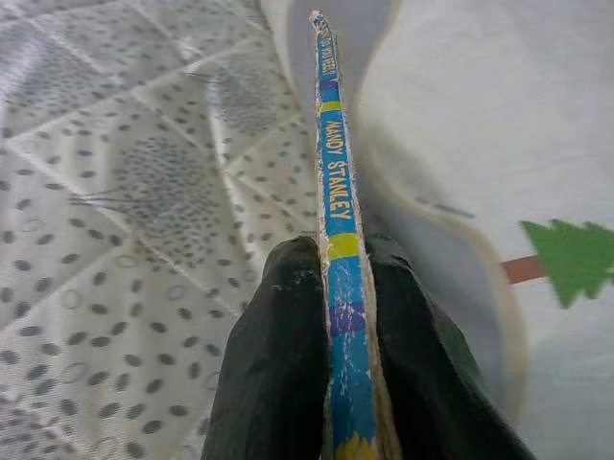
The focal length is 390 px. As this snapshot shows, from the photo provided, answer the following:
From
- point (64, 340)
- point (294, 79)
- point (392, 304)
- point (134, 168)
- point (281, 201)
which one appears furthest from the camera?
point (294, 79)

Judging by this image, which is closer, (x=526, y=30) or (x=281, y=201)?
(x=526, y=30)

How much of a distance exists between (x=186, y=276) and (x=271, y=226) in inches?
2.97

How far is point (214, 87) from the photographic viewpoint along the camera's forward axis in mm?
354

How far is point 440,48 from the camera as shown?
233 mm

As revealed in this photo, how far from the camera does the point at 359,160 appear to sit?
252 mm

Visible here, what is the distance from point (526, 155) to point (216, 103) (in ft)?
0.833

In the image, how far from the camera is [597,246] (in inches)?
6.91

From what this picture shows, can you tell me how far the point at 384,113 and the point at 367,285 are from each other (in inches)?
7.51

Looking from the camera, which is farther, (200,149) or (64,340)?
(200,149)

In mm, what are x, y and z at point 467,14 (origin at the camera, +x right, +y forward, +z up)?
(97, 238, 132)

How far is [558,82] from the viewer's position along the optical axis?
20.9 cm

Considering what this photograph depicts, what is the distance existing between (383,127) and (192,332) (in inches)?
6.44

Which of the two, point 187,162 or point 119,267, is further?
point 187,162

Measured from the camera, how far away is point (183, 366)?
0.205 metres

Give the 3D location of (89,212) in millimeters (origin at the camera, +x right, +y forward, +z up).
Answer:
(-135, 238, 10)

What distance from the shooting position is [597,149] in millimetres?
191

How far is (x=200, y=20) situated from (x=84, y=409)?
37.6 cm

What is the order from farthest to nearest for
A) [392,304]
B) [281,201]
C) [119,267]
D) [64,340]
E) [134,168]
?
[281,201]
[134,168]
[119,267]
[64,340]
[392,304]

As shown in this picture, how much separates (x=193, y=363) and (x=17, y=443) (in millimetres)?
77

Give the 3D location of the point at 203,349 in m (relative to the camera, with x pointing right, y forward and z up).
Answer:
(-0.059, 0.214, -0.066)

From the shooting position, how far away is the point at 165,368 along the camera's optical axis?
202 millimetres

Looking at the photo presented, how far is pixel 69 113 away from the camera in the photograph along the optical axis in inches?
10.84
